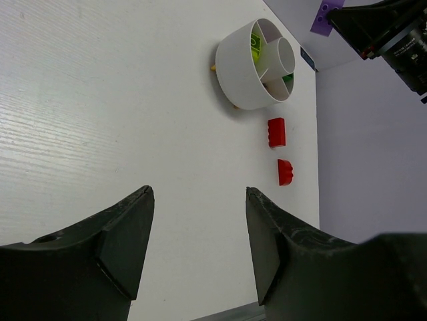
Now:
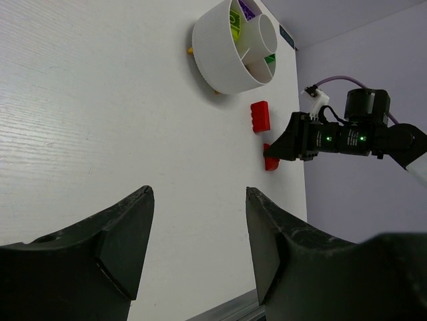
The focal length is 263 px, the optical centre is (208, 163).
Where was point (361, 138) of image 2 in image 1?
moved
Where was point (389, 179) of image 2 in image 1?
[406, 203]
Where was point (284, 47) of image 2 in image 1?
[304, 68]
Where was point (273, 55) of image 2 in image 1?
[291, 74]
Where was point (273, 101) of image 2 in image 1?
[290, 118]
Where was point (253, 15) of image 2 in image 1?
[273, 38]
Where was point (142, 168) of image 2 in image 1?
[162, 172]
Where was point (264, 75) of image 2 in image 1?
[281, 93]
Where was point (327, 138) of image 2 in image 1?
moved
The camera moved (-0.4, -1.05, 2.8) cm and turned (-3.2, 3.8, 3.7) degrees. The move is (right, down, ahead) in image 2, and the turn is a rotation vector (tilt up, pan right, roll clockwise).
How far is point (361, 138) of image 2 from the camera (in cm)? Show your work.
Match in image 1: it moved, so can't triangulate
Depth by eye ≈ 45.0 cm
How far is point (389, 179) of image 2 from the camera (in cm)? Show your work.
Match in image 1: (406, 203)
Lens distortion: small
With the camera's turn undone = (406, 203) rotated by (3.2, -3.8, -3.7) degrees = (381, 175)
Parallax in x = 381 - 389 = -8 px, too small to triangulate
Depth by eye ≈ 68.9 cm
